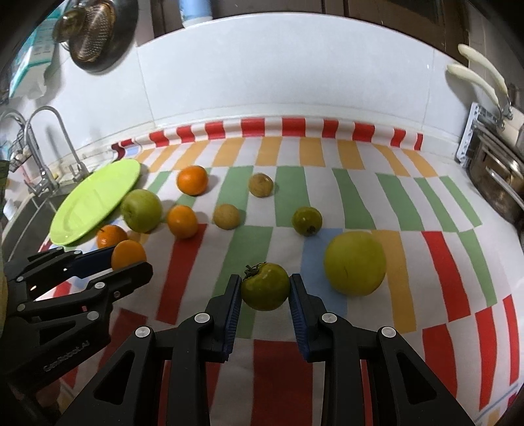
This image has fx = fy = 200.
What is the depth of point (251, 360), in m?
0.118
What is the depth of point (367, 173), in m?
0.260
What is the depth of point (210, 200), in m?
0.237
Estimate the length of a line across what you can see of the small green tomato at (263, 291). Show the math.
Real size ~ 2.8 cm
Opposite edges: (260, 311), (270, 262)
Size in pixels = sqrt((270 - 260)**2 + (311 - 262)**2) = 50 px
